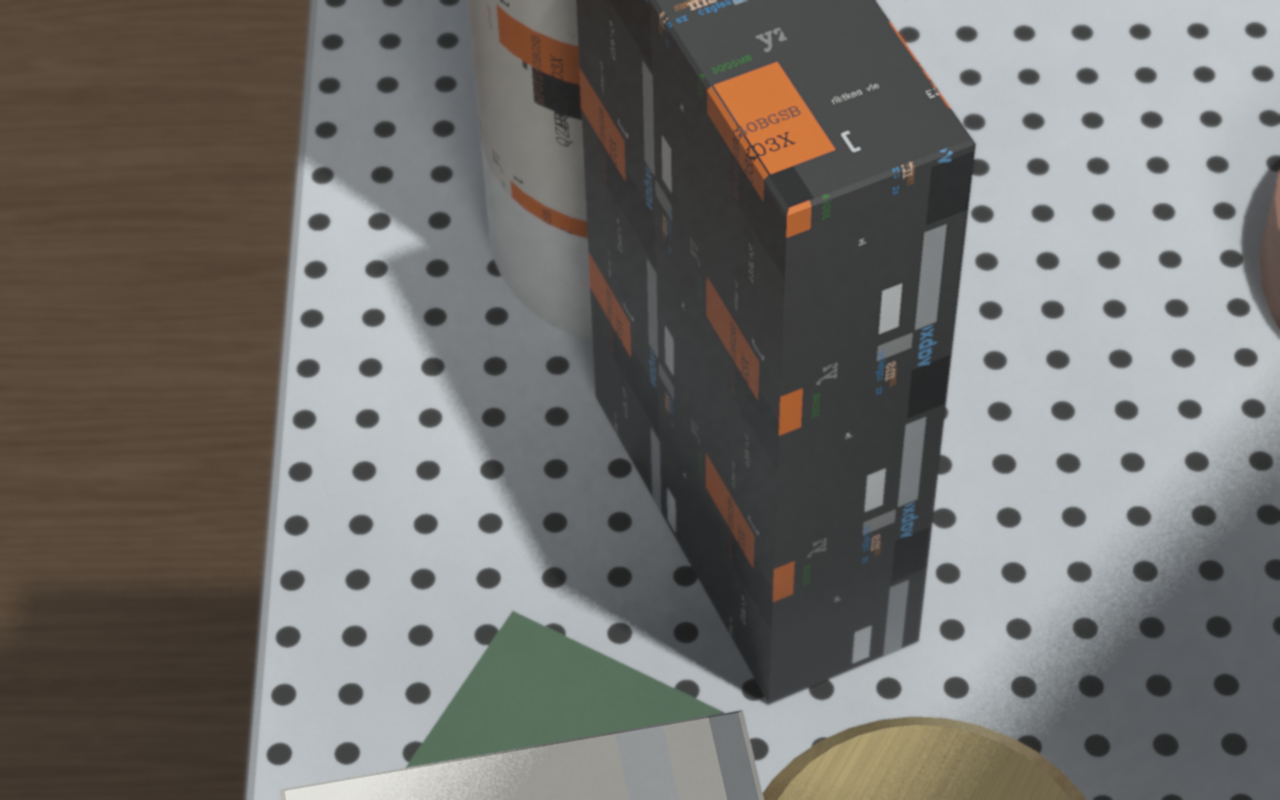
the box at [777, 306] depth value - 555 millimetres.
the surface at [1028, 739] depth estimate - 665 millimetres.
the surface at [174, 98] distance from lens - 1886 millimetres.
deeper object, the surface at [214, 484] vs the surface at [1022, 228] - The surface at [214, 484].
closest between the surface at [455, 763] and the surface at [318, 676] - The surface at [455, 763].
